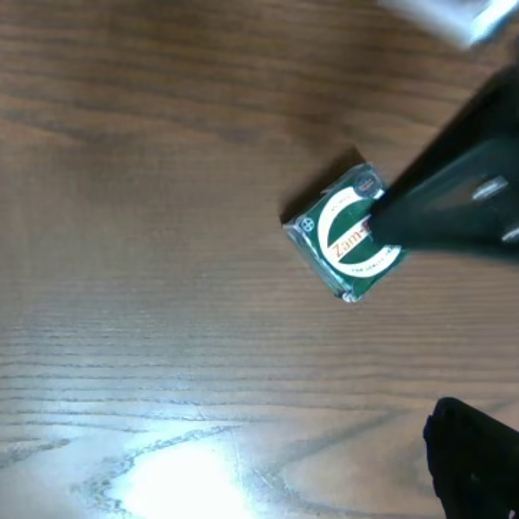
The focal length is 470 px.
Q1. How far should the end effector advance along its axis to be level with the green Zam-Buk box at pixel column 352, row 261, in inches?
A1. Approx. 7.3 in

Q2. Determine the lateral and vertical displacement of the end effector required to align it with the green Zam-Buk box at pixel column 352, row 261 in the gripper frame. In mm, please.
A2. 95 mm right, 54 mm down

